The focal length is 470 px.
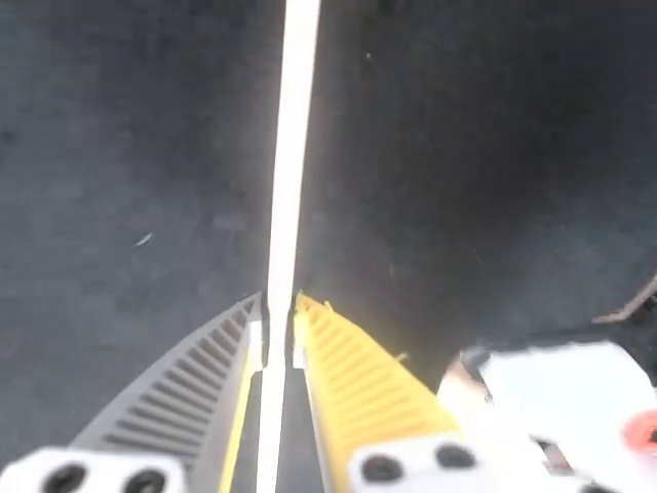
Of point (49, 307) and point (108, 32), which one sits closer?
point (108, 32)

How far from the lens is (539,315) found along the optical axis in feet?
0.569

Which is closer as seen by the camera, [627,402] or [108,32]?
[108,32]

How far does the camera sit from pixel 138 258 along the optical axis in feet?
0.501

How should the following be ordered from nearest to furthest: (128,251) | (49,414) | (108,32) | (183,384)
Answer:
(183,384)
(108,32)
(128,251)
(49,414)

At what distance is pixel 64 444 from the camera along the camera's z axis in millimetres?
194

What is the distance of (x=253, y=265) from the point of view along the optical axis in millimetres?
156

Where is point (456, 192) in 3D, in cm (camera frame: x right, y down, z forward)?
(4.4, -1.5, 14.7)

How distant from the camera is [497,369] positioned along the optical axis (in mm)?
178

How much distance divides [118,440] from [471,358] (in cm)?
14.0

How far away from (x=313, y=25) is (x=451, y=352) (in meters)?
0.126

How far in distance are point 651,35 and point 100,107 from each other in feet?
0.501

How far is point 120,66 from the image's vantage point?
0.124 meters

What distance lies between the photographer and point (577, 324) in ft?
0.580

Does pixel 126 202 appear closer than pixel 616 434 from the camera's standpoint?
Yes

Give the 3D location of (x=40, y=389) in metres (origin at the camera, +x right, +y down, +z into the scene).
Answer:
(-0.106, 0.057, 0.179)

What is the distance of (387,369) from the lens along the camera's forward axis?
0.325 feet

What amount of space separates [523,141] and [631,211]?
4.8 centimetres

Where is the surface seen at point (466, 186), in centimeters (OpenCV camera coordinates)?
(4.7, -1.7, 14.7)

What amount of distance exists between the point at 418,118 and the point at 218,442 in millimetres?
100

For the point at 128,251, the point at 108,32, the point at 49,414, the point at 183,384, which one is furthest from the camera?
the point at 49,414

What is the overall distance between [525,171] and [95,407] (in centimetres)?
17.9

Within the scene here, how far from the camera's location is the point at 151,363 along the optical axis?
0.175 meters
